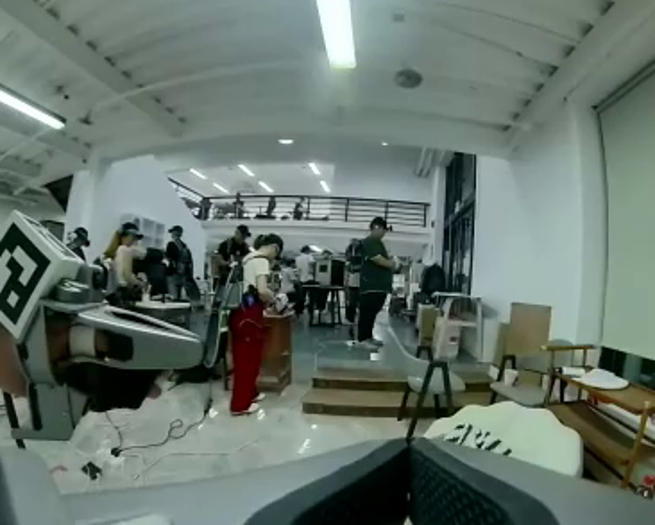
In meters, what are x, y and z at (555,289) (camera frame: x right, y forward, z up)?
(1.711, 1.569, -0.159)

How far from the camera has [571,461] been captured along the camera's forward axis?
1.946 ft

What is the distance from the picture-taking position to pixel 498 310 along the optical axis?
2623 mm

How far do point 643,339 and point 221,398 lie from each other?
328.7cm

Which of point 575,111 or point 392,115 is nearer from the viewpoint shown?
point 575,111

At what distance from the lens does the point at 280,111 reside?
117.07 inches

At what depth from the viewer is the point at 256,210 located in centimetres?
542.5

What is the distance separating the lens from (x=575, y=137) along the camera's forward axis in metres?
1.406

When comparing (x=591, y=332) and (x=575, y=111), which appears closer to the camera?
(x=591, y=332)

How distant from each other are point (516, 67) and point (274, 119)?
7.965 ft

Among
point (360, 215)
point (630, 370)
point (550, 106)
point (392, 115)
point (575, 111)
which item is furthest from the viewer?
point (360, 215)

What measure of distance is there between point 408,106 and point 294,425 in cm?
314.0

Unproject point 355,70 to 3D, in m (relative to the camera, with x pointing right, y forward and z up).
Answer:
(0.156, 2.241, 1.720)

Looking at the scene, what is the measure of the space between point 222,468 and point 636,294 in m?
2.724

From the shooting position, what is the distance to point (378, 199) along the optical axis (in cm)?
487.6

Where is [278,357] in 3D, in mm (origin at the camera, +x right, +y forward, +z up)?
(-503, 2591, -901)

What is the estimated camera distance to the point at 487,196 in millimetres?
3277

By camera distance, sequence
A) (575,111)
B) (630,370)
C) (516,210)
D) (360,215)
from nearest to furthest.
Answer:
(630,370), (575,111), (516,210), (360,215)

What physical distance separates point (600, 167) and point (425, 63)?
5.378 ft

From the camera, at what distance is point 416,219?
4824 millimetres

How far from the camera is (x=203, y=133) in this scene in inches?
125.16

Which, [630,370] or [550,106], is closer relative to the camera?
[630,370]

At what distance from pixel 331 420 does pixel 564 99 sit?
3.279 meters
